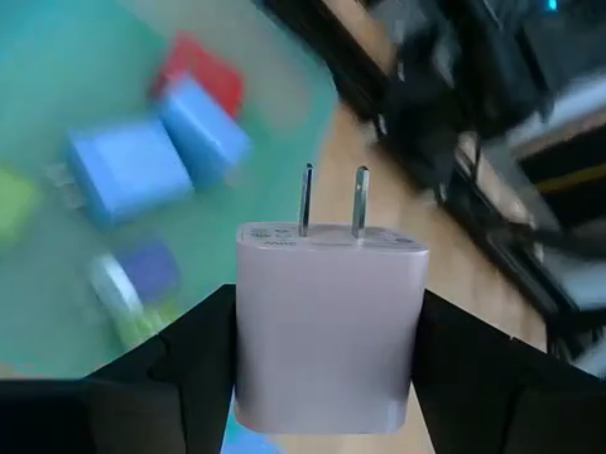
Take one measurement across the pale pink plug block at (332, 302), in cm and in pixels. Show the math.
Real span ≈ 4.0 cm
Edge pixels: (236, 301), (421, 303)
Apparent span = √((421 − 236)² + (303 − 301)²) = 185 px
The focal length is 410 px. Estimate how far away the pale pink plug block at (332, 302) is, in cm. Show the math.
Depth = focal length × real span ÷ apparent span = 410 × 4.0 ÷ 185 = 8.9 cm
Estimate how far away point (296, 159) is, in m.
0.345
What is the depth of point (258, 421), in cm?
9.0
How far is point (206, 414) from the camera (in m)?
0.072
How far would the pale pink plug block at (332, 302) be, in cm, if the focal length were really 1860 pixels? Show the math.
Depth = focal length × real span ÷ apparent span = 1860 × 4.0 ÷ 185 = 40.2 cm
